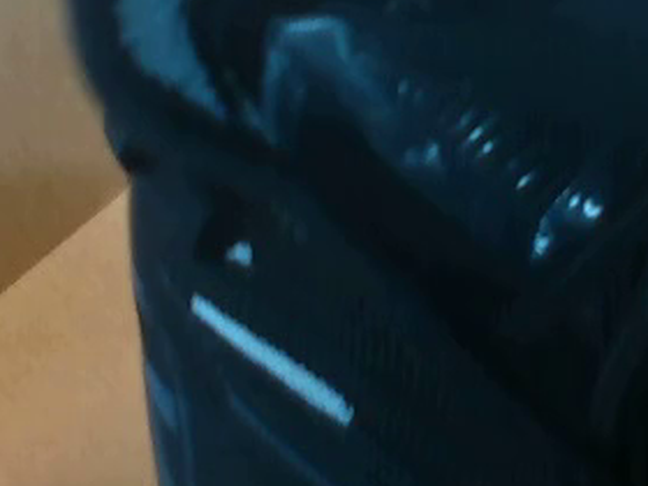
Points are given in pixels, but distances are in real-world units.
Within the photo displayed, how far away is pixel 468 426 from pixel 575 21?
1.47 inches

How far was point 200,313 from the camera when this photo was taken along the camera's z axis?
138 mm

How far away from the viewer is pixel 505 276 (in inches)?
5.07

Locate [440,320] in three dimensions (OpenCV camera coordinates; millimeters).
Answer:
(11, 7, 131)

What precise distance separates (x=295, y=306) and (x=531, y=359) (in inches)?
0.90

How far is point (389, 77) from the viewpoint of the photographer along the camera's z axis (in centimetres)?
12.8

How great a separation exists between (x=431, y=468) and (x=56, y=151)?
0.27m

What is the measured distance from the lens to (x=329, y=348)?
133 millimetres

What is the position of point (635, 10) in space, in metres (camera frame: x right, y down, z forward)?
(0.026, -0.019, 0.119)

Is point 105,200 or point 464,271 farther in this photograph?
point 105,200

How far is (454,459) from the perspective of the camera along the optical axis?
12.9cm

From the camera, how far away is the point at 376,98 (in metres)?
0.13

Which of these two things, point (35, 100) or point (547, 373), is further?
point (35, 100)

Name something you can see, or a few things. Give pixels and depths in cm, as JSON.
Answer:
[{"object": "shoe", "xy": [503, 264], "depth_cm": 12.9}]

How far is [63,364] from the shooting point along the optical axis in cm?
38.6

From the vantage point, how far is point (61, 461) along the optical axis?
367 millimetres
